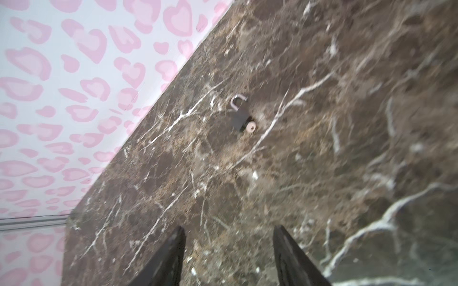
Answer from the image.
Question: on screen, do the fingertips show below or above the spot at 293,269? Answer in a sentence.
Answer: The fingertips appear above the spot at 293,269 in the photo.

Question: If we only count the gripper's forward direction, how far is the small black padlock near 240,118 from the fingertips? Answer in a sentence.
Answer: The axial distance from the jaws to the small black padlock near 240,118 is 20.2cm.

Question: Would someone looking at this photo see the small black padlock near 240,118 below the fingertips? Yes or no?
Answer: No.

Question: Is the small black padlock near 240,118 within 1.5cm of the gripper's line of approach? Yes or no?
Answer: no

